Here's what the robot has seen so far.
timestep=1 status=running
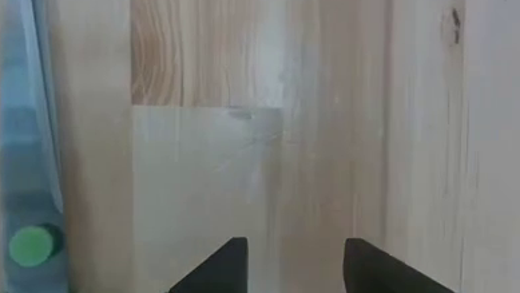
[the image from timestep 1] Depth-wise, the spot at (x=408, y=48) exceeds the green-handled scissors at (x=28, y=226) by 3 cm.
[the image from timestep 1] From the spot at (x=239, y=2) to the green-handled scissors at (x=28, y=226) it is 8 cm.
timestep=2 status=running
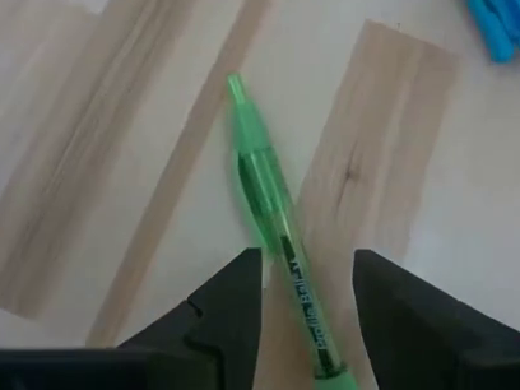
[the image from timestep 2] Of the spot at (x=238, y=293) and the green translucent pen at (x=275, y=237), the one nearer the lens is the spot at (x=238, y=293).
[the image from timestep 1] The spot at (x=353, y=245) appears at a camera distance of 10 cm.
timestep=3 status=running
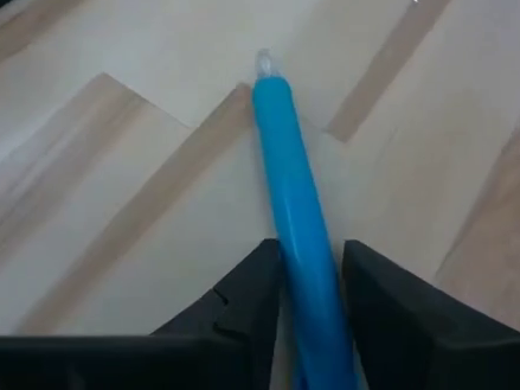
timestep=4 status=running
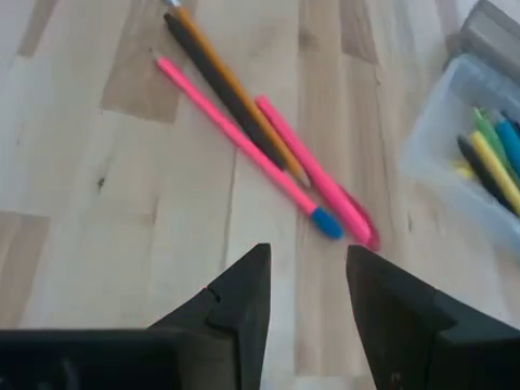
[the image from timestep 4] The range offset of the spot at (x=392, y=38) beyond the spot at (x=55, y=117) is 13 cm.
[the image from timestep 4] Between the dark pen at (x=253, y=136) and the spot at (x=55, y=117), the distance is 12 cm.
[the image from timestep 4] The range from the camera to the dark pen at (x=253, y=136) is 24 cm.
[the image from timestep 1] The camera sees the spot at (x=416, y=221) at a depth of 14 cm.
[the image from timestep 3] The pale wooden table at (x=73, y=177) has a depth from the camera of 11 cm.
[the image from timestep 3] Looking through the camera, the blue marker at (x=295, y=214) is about 9 cm away.
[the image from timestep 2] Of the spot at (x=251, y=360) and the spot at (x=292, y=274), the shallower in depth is the spot at (x=251, y=360).
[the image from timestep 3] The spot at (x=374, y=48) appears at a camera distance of 13 cm.
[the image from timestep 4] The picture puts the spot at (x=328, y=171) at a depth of 26 cm.
